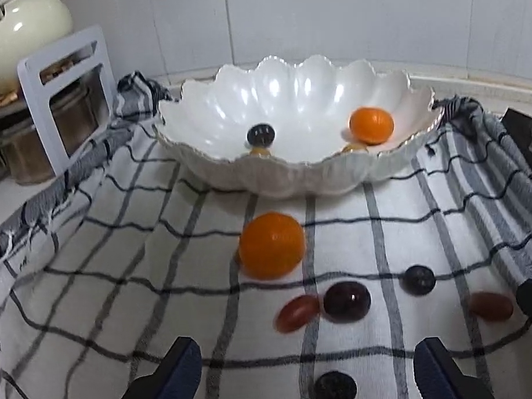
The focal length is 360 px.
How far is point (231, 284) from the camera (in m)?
0.242
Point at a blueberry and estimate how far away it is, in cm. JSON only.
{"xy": [336, 390], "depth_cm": 17.5}
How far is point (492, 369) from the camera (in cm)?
18.6
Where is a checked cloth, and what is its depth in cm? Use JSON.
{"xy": [79, 348], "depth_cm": 20.4}
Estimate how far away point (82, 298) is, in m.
0.237
